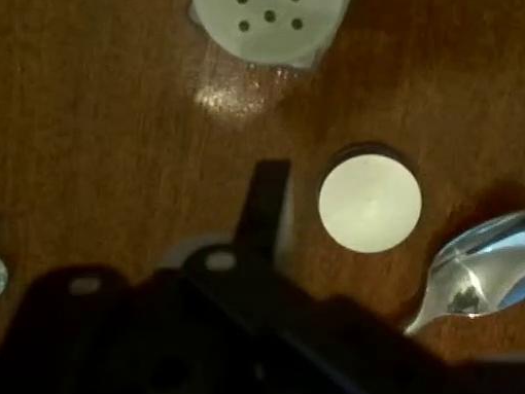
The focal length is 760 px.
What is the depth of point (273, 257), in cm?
12.7
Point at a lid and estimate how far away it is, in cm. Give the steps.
Pixel: (370, 204)
Opposite edges: (370, 142), (370, 253)
Size in pixels = 253 - 142 = 111 px
Physical size ≈ 4.5 cm
Distance = focal length × physical size / size in pixels = 760 × 4.5 / 111 = 30.8 cm
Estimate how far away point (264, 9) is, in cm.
19.4
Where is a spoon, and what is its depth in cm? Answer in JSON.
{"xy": [502, 262], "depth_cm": 29.9}
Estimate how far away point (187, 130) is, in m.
0.305
